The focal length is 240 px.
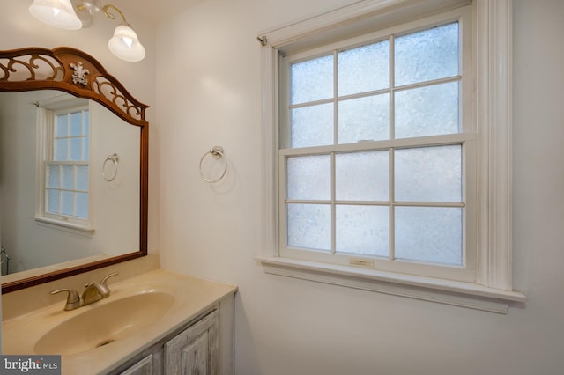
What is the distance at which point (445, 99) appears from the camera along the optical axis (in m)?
1.05

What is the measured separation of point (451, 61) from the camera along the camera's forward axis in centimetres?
105

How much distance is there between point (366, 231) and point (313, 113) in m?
0.66

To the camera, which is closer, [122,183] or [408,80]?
[408,80]

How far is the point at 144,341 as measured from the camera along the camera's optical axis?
0.91 m

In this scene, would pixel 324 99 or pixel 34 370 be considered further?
pixel 324 99

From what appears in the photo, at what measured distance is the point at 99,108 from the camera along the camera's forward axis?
52.6 inches

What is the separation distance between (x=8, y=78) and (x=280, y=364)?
182 centimetres

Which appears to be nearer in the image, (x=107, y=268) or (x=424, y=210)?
(x=424, y=210)

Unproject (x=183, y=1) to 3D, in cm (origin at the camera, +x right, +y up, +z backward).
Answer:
(-60, 113, -148)

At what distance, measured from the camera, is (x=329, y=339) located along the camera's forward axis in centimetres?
118

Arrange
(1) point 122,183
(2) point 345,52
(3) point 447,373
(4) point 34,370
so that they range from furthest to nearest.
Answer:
(1) point 122,183 → (2) point 345,52 → (3) point 447,373 → (4) point 34,370

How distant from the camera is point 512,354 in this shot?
2.99 feet

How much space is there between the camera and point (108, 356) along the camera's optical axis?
0.83m

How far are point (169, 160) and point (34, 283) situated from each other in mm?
882

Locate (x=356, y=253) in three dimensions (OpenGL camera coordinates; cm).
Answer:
(36, -32, -119)

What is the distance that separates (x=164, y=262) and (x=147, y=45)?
145 centimetres

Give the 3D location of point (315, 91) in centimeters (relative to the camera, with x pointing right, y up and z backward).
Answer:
(18, 51, -130)

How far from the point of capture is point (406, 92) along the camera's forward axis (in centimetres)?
111

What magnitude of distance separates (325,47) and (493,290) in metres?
1.28

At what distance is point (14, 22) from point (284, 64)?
123 centimetres

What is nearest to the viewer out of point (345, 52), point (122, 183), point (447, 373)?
point (447, 373)

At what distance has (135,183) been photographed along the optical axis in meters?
1.52
